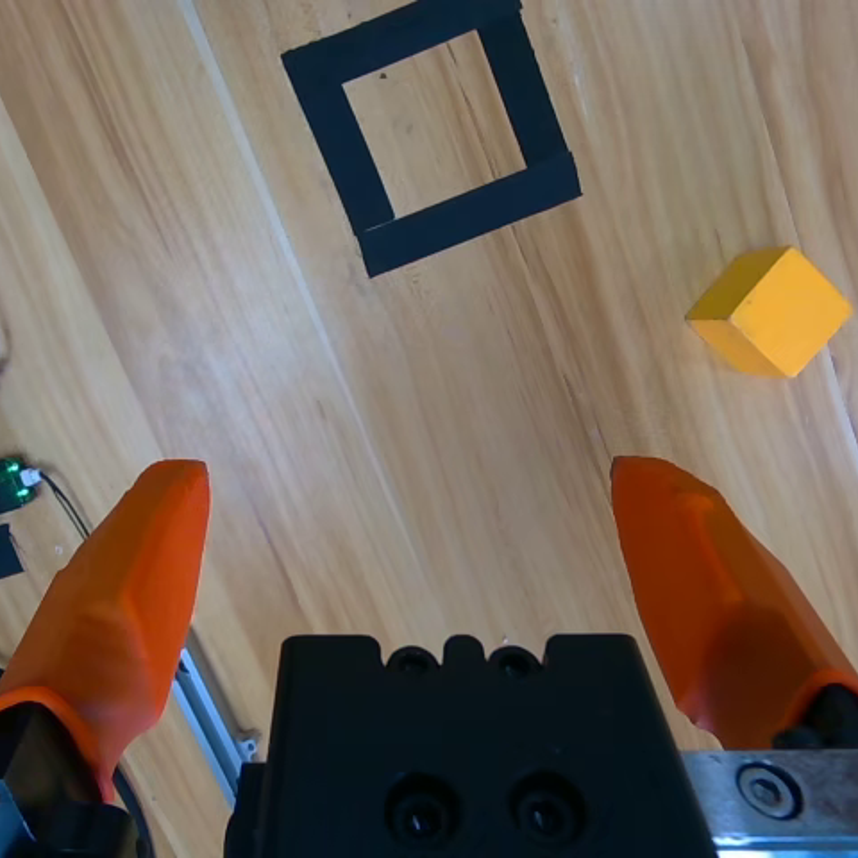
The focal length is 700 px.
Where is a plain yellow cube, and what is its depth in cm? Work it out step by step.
Position in the image: (771, 311)
Opposite edges: (725, 358), (814, 268)
Span in the image = √((814 - 725)² + (358 - 268)²) = 127 px
Real span ≈ 5.1 cm
Depth = focal length · real span / span in the image = 700 · 5.1 / 127 = 28.1 cm
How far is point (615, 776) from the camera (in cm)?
6.7
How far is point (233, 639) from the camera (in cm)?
34.1
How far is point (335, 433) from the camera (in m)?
0.326
